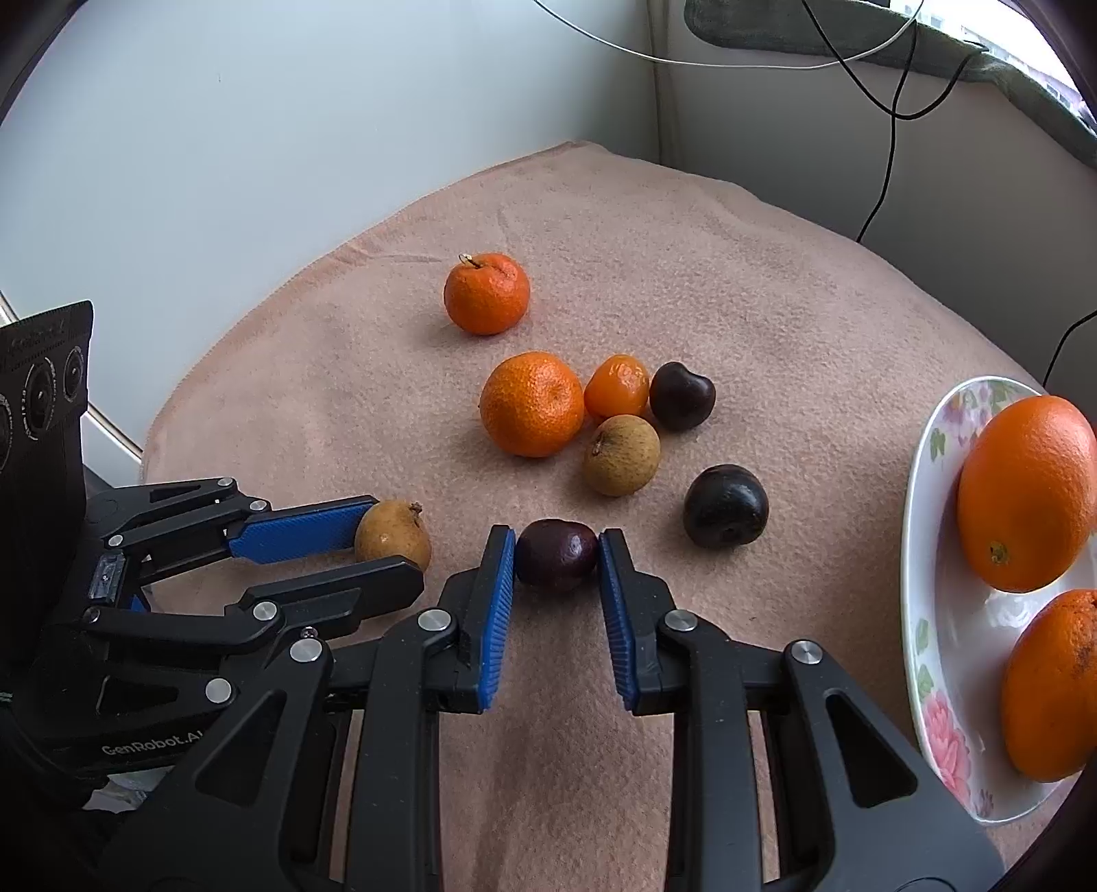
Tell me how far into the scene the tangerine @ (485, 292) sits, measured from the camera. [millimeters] 178
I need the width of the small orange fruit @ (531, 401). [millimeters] 36
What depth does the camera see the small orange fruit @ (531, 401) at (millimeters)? 137
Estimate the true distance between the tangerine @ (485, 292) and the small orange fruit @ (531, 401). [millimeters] 70
